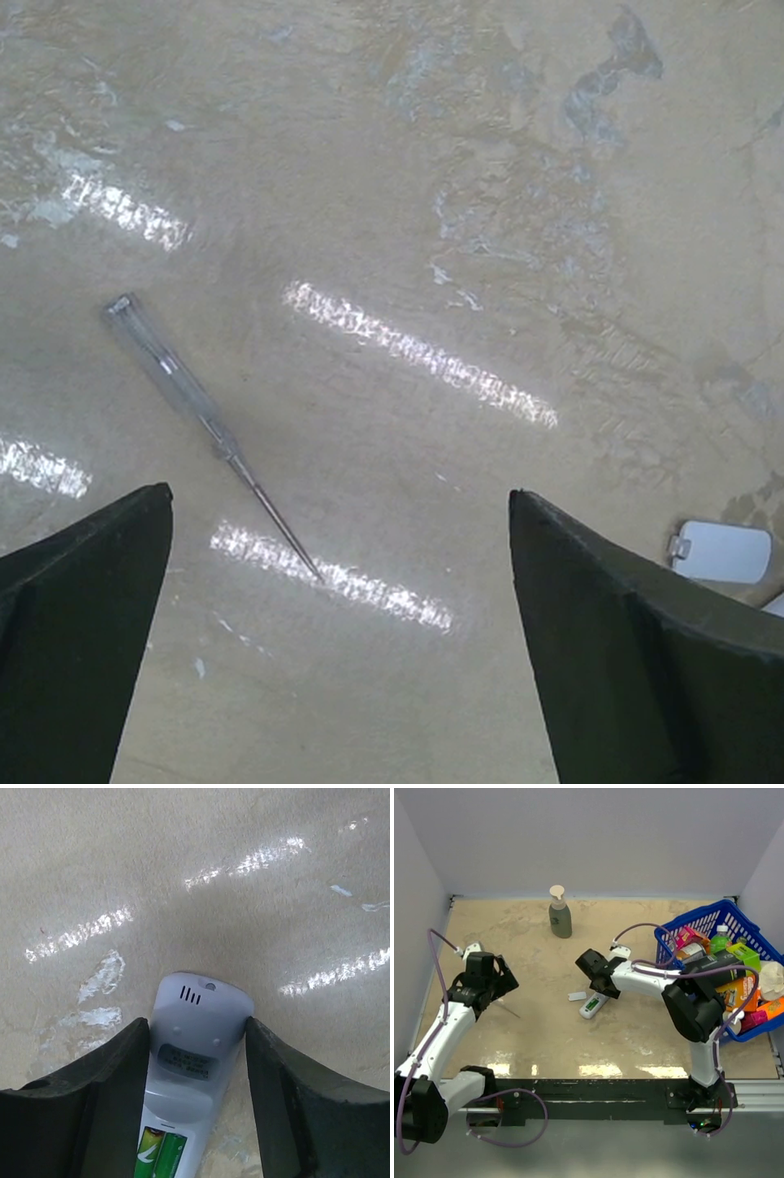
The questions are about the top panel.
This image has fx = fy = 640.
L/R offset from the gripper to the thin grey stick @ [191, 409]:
6.0 cm left
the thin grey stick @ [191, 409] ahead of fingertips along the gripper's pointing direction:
7.7 cm
